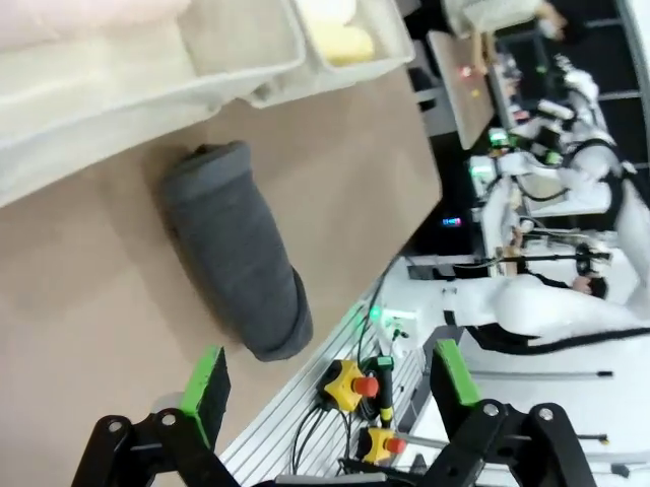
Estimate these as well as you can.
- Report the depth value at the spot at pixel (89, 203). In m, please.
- roughly 0.259 m
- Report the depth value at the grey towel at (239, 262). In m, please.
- roughly 0.307 m
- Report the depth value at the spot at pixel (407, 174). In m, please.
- roughly 0.751 m
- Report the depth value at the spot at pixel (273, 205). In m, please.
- roughly 0.430 m
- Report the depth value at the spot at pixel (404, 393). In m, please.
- roughly 0.989 m
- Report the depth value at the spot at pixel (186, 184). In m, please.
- roughly 0.279 m
